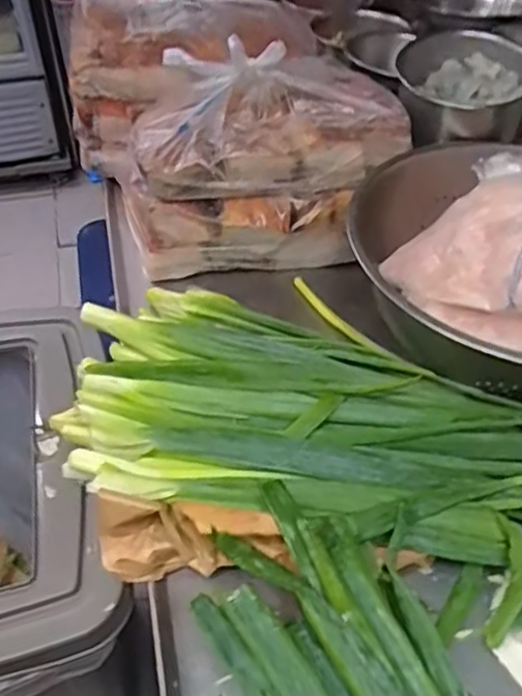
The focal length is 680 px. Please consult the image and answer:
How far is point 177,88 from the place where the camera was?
30.26 inches

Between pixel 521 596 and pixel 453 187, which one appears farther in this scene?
pixel 453 187

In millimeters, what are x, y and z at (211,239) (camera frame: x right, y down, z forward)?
(-51, -112, 708)

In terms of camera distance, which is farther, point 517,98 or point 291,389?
point 517,98

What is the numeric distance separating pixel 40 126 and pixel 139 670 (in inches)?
74.58

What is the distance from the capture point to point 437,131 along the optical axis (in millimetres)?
749

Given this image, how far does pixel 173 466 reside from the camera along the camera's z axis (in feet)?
1.79

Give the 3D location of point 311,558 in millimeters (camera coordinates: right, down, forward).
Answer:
(33, 139, 447)

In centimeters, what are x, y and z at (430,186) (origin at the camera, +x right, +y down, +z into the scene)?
(17.4, -16.5, 69.8)

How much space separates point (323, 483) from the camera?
20.64 inches

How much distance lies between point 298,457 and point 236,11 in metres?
0.54

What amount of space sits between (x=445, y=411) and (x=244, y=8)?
1.714 feet

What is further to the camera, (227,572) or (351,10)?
(351,10)

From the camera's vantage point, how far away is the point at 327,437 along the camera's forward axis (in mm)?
544

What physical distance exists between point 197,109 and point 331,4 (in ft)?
1.68

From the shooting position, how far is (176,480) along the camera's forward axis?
0.53 metres

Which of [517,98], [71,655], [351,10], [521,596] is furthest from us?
[351,10]

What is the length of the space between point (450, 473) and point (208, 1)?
0.62 m

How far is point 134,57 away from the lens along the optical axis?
79.2cm

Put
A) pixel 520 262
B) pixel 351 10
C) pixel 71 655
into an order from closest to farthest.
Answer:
pixel 520 262 < pixel 71 655 < pixel 351 10

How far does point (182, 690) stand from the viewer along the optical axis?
0.47 metres

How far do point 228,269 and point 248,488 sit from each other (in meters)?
0.31

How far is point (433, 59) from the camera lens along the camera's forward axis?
79.6 cm
